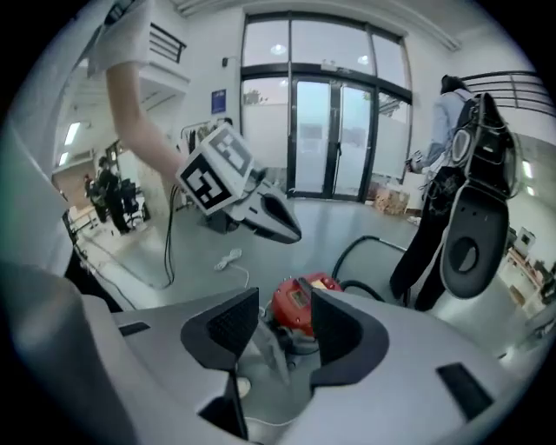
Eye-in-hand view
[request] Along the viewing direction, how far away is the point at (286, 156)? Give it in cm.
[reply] 234.8 cm
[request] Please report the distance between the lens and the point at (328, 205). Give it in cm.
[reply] 237.2 cm
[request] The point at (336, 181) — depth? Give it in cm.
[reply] 249.8 cm
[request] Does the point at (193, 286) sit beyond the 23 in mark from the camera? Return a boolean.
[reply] True
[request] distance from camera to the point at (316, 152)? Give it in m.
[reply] 2.264 m
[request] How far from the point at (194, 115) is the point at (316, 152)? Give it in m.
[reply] 2.439 m
